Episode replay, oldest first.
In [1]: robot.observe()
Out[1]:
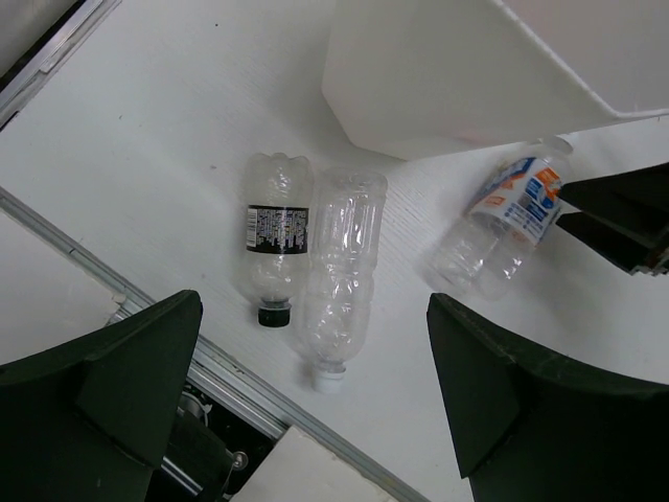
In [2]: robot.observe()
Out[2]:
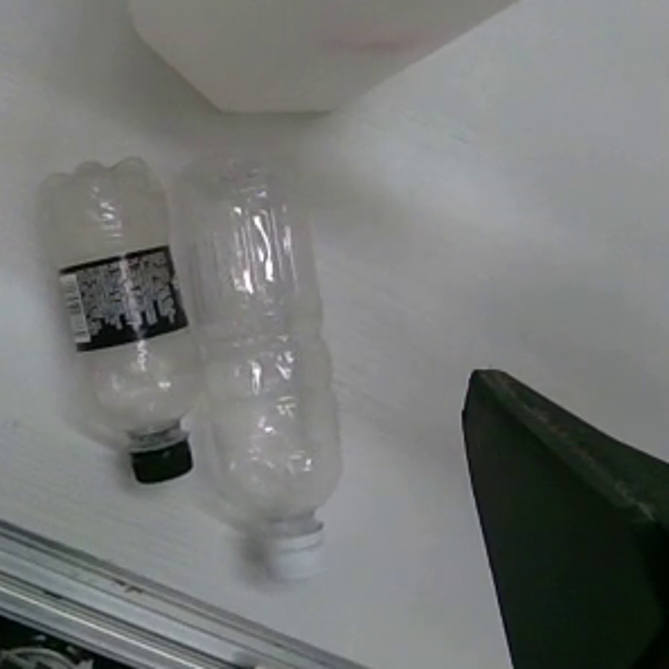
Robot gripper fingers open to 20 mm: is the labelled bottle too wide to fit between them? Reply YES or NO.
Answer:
YES
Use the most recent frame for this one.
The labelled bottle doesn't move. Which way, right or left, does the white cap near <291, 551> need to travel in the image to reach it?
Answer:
Left
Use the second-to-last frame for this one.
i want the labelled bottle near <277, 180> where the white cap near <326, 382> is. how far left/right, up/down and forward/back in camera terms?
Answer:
42 mm right, then 184 mm down, then 34 mm forward
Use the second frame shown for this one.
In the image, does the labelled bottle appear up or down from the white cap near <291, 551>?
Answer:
Up
